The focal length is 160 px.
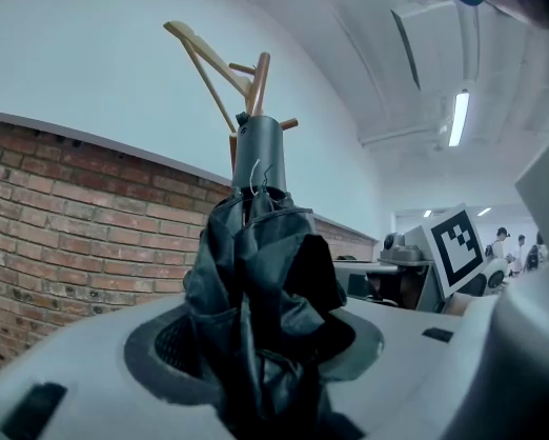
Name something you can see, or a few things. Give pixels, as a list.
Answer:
- bunched black umbrella (259, 292)

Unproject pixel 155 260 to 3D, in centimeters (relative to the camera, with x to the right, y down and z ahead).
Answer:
(-44.6, 16.0, 49.4)

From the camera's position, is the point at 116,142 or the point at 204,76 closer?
the point at 204,76

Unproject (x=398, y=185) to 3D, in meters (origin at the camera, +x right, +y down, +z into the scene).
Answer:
(2.749, -0.718, 3.075)

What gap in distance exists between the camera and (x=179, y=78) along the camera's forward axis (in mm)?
411

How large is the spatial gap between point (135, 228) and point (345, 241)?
193.2 cm

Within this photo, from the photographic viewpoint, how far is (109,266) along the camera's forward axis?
372 mm

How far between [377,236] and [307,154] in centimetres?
248.4

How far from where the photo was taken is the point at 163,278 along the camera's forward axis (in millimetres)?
514

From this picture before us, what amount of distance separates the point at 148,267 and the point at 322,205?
1.082 m

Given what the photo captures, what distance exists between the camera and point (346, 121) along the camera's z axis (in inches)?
67.44

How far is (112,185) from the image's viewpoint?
37.6cm

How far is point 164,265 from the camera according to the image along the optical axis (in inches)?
20.43

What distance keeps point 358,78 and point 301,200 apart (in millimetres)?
1854

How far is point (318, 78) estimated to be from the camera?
1.266 m

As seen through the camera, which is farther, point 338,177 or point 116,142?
point 338,177

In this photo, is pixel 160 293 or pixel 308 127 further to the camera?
pixel 308 127

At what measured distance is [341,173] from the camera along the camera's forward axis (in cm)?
142.9
